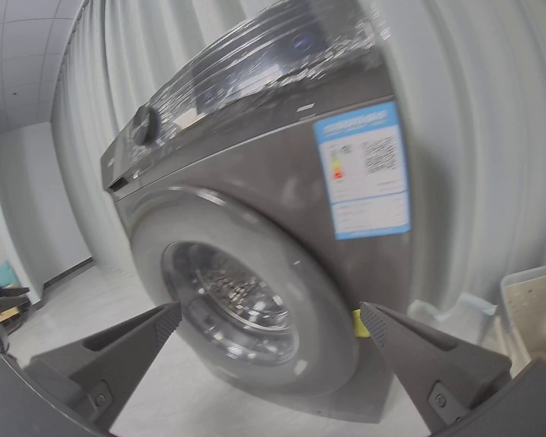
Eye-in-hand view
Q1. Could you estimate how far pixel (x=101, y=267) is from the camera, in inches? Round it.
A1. I'd estimate 89 in.

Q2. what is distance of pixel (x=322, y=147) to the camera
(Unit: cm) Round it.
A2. I'd say 16 cm.

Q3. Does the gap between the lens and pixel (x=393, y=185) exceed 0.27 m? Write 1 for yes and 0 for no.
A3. 0

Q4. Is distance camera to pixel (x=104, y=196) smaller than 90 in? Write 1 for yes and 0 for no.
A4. 1

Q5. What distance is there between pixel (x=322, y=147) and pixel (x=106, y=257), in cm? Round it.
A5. They're about 304 cm apart.

